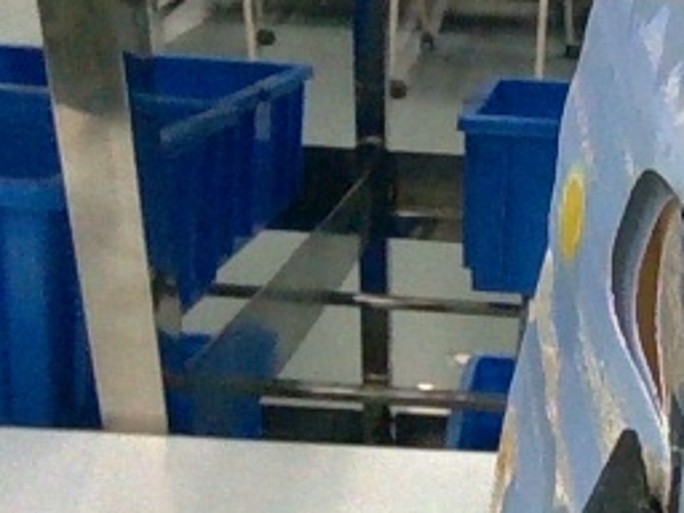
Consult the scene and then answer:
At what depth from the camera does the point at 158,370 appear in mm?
617

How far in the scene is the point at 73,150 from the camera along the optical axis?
1.861 feet

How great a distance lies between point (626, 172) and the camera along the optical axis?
4.45 inches

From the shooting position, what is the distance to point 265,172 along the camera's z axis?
117.7 cm

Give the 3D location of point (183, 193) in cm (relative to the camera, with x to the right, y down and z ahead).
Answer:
(-12.5, -5.2, 92.7)

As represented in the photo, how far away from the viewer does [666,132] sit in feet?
0.330

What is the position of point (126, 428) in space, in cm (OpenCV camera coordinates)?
(-11.5, 9.6, 63.9)

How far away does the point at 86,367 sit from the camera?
2.437 ft

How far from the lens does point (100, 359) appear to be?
62.0 centimetres

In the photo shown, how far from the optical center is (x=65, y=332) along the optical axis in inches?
28.33

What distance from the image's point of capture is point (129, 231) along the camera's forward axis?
0.580 m
